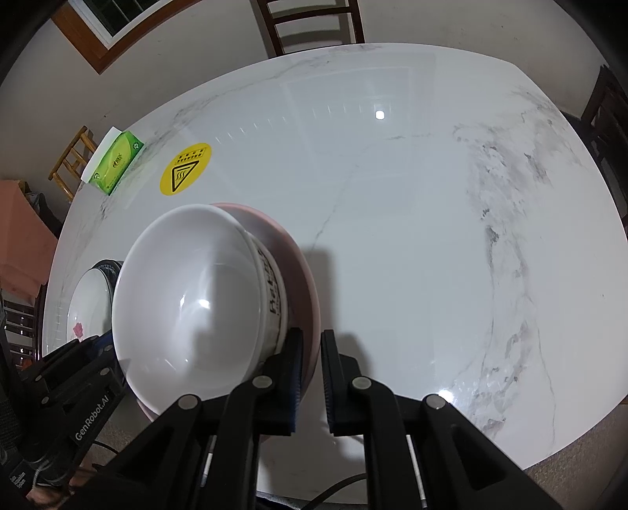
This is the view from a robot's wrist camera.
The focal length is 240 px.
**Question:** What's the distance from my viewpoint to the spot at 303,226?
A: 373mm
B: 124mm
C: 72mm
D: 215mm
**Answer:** D: 215mm

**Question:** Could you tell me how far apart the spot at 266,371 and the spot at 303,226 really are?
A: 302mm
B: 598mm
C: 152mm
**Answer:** C: 152mm

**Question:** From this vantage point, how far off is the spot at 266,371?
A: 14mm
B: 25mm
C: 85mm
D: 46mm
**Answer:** C: 85mm

